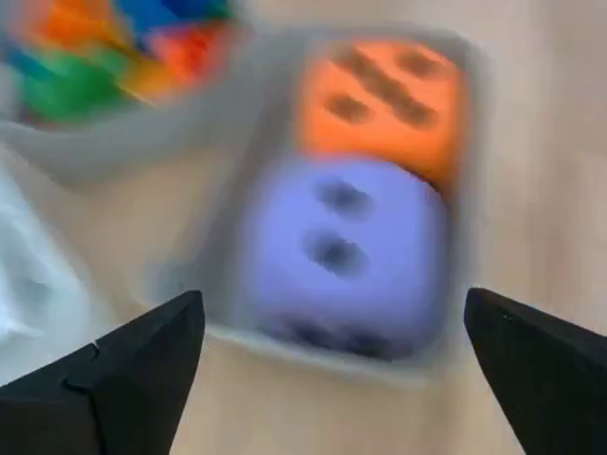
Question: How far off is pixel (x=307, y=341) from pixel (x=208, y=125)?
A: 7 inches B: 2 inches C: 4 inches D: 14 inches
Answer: A

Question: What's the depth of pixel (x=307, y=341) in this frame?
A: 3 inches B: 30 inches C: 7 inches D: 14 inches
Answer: C

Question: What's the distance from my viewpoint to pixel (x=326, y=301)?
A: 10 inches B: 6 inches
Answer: B

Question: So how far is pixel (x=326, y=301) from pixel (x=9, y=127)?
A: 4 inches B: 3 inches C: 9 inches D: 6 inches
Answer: C

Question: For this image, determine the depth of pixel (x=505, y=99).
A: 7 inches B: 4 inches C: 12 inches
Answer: C

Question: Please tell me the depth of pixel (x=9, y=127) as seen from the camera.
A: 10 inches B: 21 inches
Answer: A

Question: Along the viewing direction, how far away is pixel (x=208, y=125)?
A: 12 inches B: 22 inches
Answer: A

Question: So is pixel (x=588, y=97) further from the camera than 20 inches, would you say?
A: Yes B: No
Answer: B

